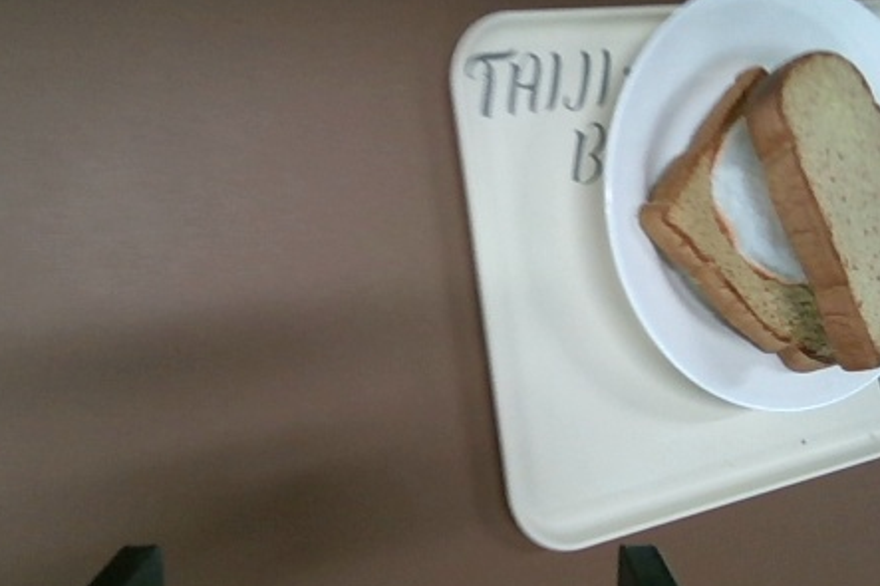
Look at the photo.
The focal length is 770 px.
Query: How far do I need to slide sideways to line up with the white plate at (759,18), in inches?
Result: Right by 7.1 in
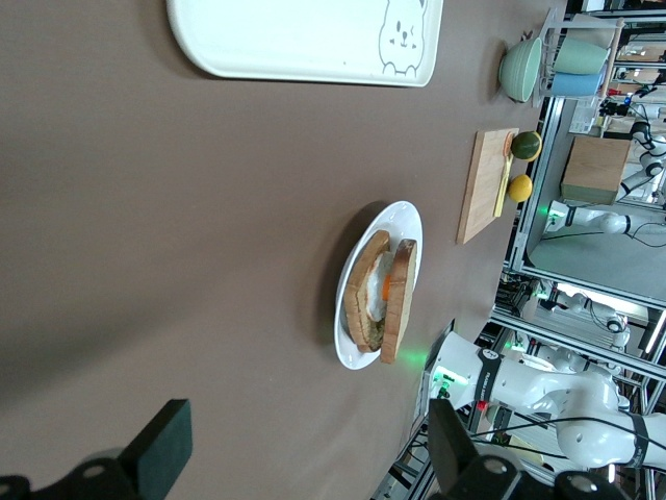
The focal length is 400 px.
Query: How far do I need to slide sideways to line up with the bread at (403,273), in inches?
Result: Right by 3.4 in
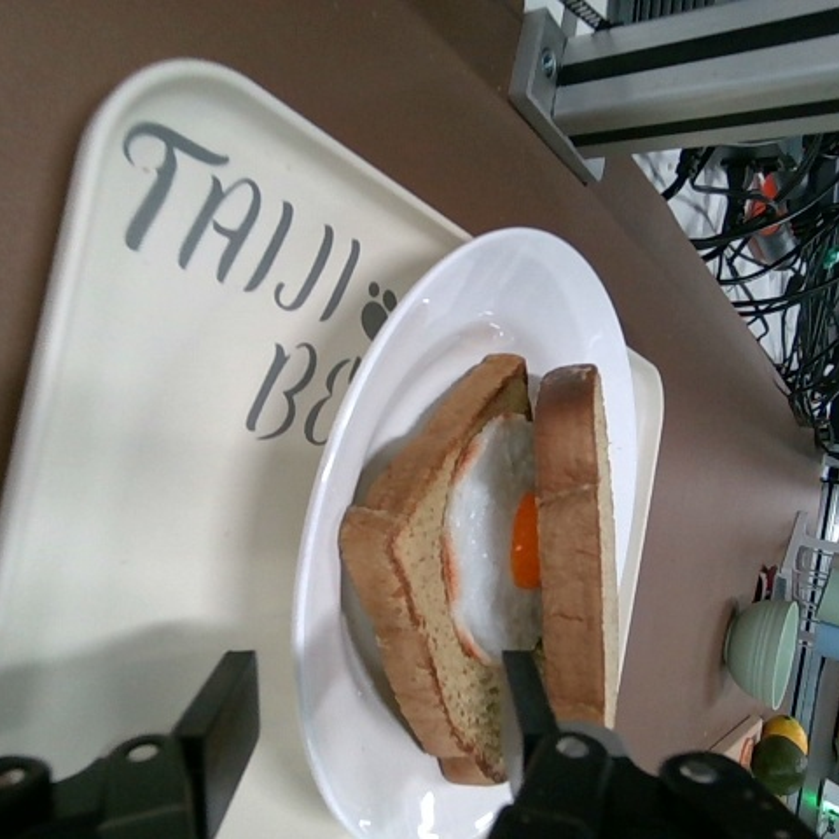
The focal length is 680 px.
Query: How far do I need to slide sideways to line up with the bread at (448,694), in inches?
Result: Right by 0.7 in
